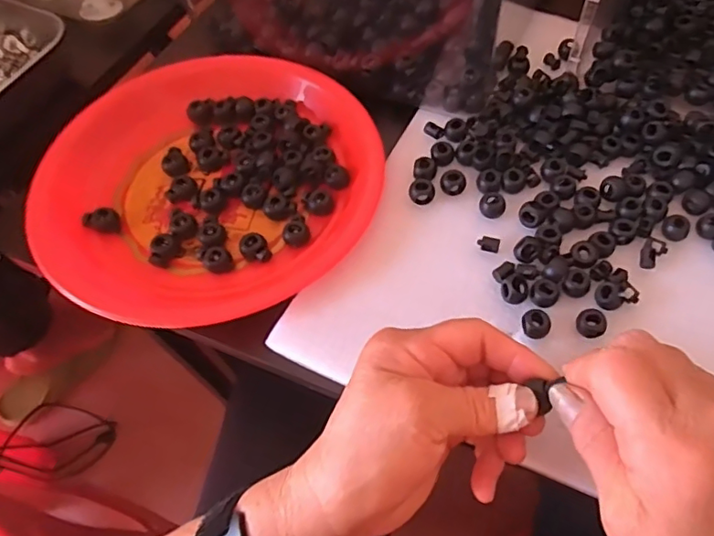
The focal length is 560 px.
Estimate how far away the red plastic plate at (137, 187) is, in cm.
39.0
